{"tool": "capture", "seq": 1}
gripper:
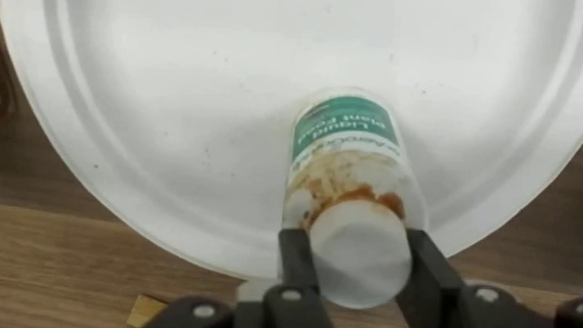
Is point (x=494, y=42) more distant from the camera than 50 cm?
No
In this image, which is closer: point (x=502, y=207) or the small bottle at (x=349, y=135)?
The small bottle at (x=349, y=135) is closer.
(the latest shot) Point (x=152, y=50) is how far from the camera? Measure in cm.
Approximately 23.1 cm.
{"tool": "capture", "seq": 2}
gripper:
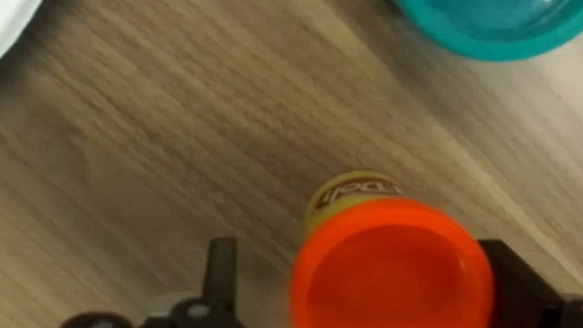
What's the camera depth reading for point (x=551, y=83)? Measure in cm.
Somewhere near 19.4 cm.
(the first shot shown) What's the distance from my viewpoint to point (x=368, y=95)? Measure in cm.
The camera is 23.3 cm from point (x=368, y=95).
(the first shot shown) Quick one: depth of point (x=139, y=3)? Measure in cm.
The camera is 22.5 cm from point (x=139, y=3).
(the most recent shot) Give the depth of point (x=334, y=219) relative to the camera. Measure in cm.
14.6 cm or so.
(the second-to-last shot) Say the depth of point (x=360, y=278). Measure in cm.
About 15.5 cm.
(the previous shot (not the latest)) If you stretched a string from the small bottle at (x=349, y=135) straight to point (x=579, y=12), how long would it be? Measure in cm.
Looks like 9.4 cm.
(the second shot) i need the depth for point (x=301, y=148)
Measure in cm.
Approximately 19.6 cm.
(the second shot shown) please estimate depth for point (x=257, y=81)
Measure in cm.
Approximately 19.0 cm.
